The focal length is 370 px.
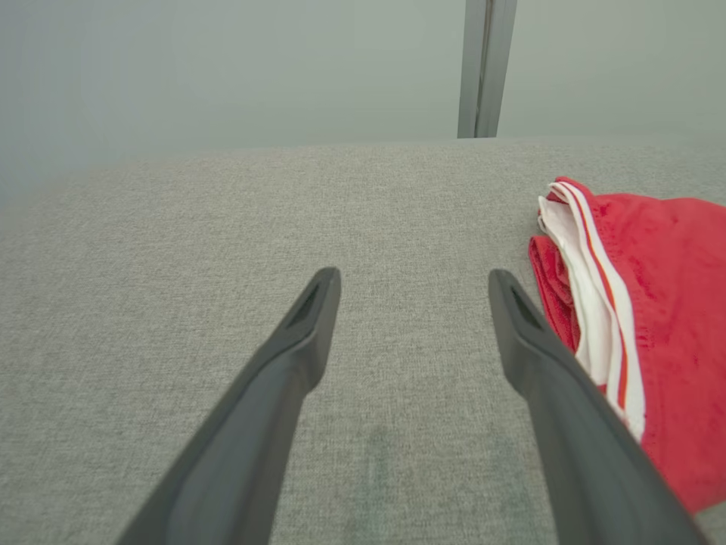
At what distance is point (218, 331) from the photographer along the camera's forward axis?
0.647ft

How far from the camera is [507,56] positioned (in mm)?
555

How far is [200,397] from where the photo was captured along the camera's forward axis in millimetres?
172

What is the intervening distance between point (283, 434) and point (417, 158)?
0.296 metres

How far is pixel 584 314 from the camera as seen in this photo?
154 millimetres

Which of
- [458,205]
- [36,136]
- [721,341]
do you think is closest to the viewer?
[721,341]

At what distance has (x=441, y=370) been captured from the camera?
168mm

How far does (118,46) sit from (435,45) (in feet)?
1.536

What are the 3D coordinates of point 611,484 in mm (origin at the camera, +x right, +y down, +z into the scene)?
(39, 34, 54)

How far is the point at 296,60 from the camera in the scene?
56.1 centimetres

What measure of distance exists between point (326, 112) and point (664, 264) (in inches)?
22.18

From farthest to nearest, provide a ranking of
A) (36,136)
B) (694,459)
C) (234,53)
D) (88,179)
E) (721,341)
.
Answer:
(36,136), (234,53), (88,179), (721,341), (694,459)

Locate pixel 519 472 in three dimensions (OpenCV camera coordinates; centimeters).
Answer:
(6.0, 7.6, 13.6)

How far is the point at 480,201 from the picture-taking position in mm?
261

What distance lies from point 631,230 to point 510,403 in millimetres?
116

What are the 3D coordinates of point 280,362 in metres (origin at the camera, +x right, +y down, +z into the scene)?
(-0.016, 0.018, 0.076)

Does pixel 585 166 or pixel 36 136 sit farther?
pixel 36 136

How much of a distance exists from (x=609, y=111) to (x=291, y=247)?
0.669 metres

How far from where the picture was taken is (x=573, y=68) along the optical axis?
1.843 ft

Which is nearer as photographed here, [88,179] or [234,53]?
[88,179]

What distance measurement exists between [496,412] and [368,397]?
0.055 metres

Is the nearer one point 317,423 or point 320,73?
point 317,423

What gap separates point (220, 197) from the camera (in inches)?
11.73
